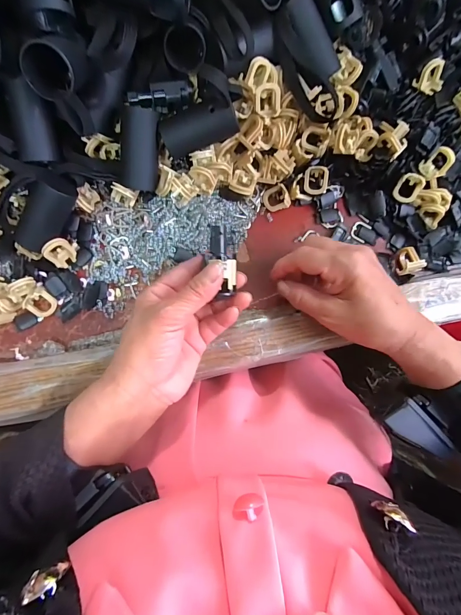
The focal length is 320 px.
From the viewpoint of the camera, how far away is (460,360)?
0.23 metres

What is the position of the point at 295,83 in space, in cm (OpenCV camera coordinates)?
(5.5, -18.9, 26.8)

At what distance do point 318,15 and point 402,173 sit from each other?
0.15m

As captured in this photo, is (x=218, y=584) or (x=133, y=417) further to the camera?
(x=133, y=417)

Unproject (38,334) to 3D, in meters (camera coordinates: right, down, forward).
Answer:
(-0.173, 0.024, 0.286)

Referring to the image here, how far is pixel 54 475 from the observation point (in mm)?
191

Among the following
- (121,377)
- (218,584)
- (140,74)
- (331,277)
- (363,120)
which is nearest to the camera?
(218,584)

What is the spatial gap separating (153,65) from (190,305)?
0.670 ft

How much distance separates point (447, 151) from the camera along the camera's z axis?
28.3 centimetres

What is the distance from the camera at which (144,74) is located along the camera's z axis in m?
0.26

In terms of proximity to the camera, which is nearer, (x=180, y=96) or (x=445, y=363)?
(x=445, y=363)

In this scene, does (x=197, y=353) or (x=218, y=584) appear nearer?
(x=218, y=584)

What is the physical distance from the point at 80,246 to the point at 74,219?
2.4 cm

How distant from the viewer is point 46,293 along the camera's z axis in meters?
0.28

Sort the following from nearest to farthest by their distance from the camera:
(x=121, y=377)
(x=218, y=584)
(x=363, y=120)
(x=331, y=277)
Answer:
1. (x=218, y=584)
2. (x=121, y=377)
3. (x=331, y=277)
4. (x=363, y=120)

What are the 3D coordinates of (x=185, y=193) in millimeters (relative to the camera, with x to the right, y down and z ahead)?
(-39, -98, 273)

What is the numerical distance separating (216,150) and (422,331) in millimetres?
221

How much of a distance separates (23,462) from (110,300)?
143 mm

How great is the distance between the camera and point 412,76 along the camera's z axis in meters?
0.30

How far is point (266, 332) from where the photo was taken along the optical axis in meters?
0.29

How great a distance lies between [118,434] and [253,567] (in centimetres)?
11.5

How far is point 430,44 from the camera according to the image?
0.29 m

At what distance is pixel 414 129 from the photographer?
0.956ft
